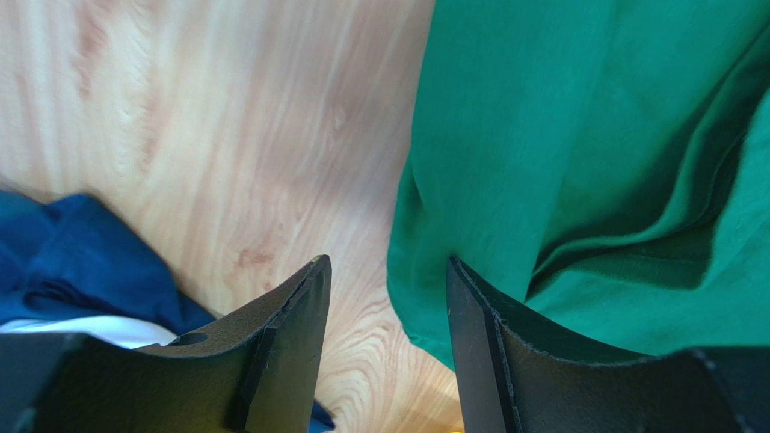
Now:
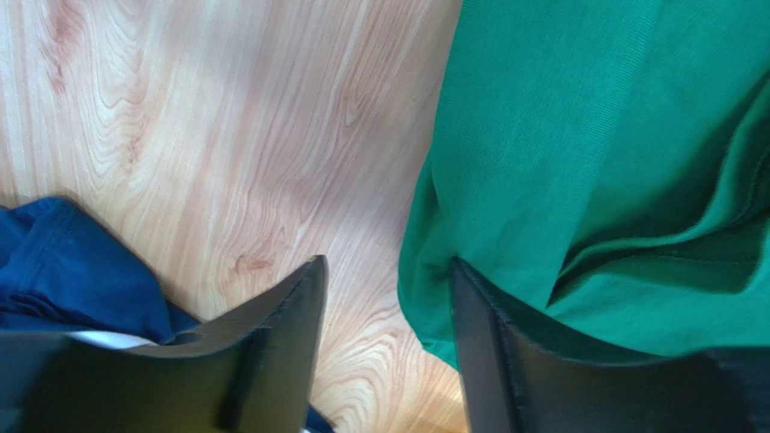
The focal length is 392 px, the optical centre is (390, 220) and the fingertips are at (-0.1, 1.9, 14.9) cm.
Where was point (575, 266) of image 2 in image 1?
[550, 264]
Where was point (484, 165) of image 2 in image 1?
[458, 169]
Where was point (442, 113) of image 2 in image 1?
[418, 120]
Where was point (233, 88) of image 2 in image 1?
[234, 96]
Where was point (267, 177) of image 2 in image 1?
[266, 177]
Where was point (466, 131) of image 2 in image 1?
[438, 134]
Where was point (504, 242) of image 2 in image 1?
[485, 240]
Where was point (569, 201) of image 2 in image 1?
[536, 200]
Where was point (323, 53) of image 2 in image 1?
[313, 64]
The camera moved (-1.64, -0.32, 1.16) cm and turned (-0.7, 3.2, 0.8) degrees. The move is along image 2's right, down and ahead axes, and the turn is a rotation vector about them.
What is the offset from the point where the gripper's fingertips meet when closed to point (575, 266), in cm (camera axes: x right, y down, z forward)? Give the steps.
Same point in image 1: (550, 264)
Lens distortion: small
Without the rotation = (550, 264) rotated by (0.7, -3.2, -0.8) degrees = (525, 256)
Shift in x = 525 - 575 = -50 px
Pixels from centre = 525 - 390 = 135 px
Depth = (focal length * move right - pixels from centre * move ahead) / shift = (392 * (-1.64) - 135 * 1.16) / (-50) = (-642.88 - 156.6) / (-50) = -799.48 / (-50) = 16.0 cm
Right of the camera = (x - centre x) * depth / focal length = (575 - 390) * 16.0 / 392 = 7.6 cm
Down from the camera = (y - centre y) * depth / focal length = (266 - 220) * 16.0 / 392 = 1.9 cm
From the fingertips = (right, down, depth) - fingertips = (7.6, 1.9, 16.0) - (-0.1, 1.9, 14.9) = (7.7, 0.0, 1.1) cm
Between the fingers? no
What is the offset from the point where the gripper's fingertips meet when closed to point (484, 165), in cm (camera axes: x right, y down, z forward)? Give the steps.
Same point in image 1: (458, 169)
Lens distortion: small
Without the rotation = (458, 169) rotated by (0.7, -3.2, -0.8) degrees = (435, 164)
Shift in x = 435 - 484 = -49 px
Pixels from centre = 435 - 390 = 45 px
Depth = (focal length * move right - pixels from centre * move ahead) / shift = (392 * (-1.64) - 45 * 1.16) / (-49) = (-642.88 - 52.2) / (-49) = -695.08 / (-49) = 14.2 cm
Right of the camera = (x - centre x) * depth / focal length = (484 - 390) * 14.2 / 392 = 3.4 cm
Down from the camera = (y - centre y) * depth / focal length = (165 - 220) * 14.2 / 392 = -2.0 cm
From the fingertips = (right, down, depth) - fingertips = (3.4, -2.0, 14.2) - (-0.1, 1.9, 14.9) = (3.5, -3.9, -0.7) cm
Between the fingers? no
